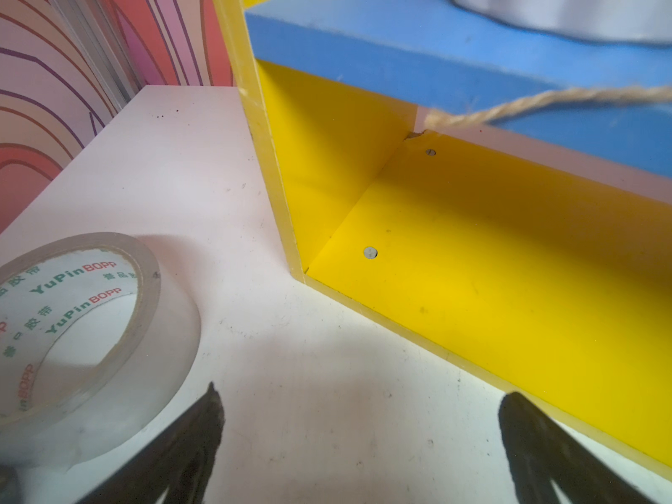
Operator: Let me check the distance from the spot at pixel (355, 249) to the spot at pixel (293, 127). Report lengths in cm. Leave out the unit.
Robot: 9.2
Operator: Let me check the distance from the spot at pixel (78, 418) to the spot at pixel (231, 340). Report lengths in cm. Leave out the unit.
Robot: 6.8
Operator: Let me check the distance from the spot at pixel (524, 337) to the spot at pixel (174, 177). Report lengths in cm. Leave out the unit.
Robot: 30.3
